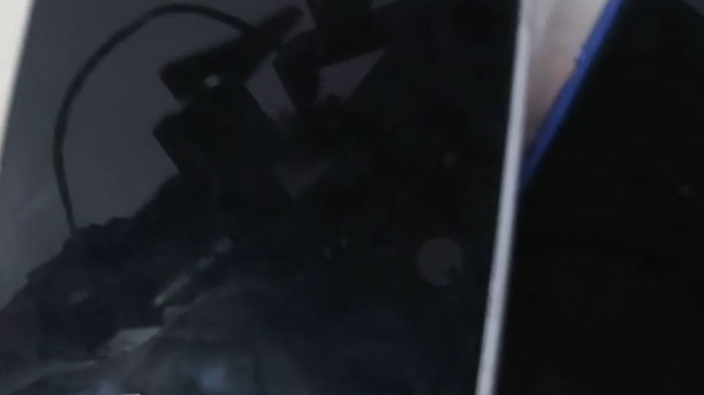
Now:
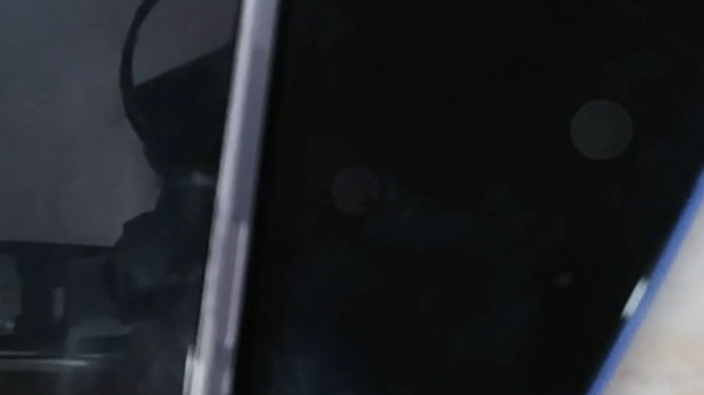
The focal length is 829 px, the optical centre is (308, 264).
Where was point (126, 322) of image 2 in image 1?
out of view
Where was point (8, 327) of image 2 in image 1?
out of view
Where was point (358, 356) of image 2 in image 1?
out of view
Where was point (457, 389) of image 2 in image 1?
out of view
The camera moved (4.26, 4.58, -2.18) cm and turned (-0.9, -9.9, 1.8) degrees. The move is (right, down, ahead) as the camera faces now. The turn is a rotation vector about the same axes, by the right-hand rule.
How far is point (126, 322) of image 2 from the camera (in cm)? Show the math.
Match in image 1: out of view, so can't triangulate
Depth ≈ 11.2 cm
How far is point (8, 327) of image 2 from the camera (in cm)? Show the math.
Match in image 1: out of view, so can't triangulate
Depth ≈ 12.2 cm
